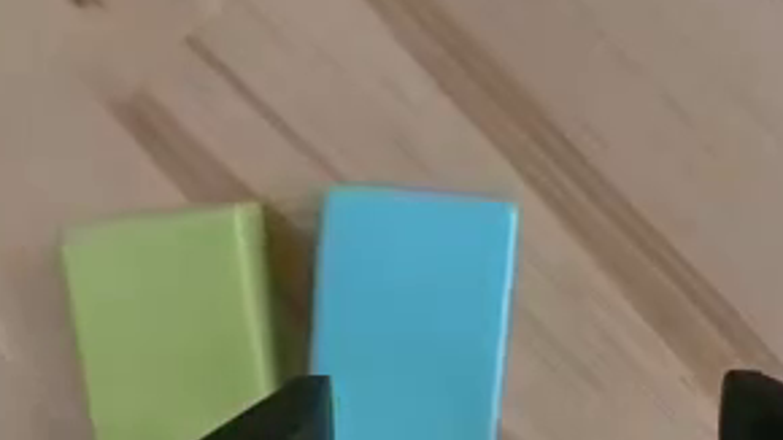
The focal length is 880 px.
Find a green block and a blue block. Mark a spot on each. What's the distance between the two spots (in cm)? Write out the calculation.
Green block: at (171, 336), depth ≈ 13.5 cm
Blue block: at (414, 379), depth ≈ 13.4 cm
Offset across the image ≈ 3.8 cm
Depth offset = 13.5 - 13.4 = 0.1 cm
Straight-line distance = sqrt(offset across the image^2 + depth offset^2) = sqrt(3.8^2 + 0.1^2) = 3.8 cm
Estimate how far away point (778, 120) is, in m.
0.140
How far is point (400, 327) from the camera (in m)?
0.133
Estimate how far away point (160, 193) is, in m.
0.147
